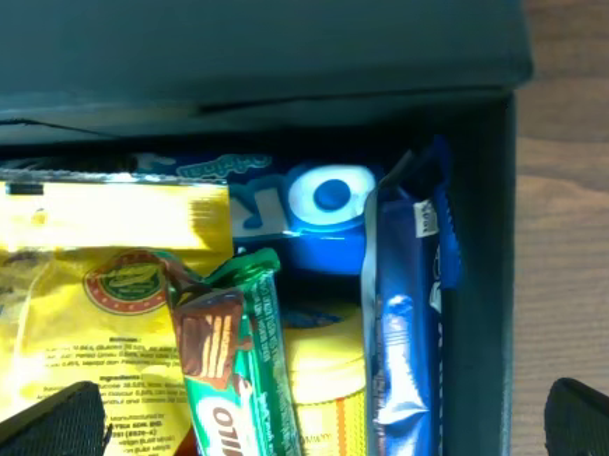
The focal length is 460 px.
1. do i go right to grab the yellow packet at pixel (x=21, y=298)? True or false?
False.
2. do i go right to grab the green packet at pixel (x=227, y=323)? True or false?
False.
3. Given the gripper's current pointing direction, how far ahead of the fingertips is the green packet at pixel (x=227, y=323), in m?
Around 0.027 m.
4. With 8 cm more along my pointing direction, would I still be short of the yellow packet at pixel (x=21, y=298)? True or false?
False.
